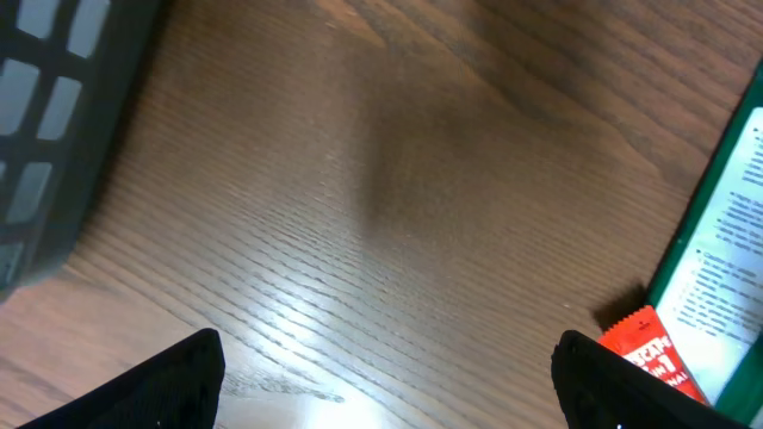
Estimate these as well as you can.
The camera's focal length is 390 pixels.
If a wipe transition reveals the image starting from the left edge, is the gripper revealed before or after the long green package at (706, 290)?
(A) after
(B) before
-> (B) before
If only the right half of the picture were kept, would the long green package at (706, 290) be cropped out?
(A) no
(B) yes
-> (A) no
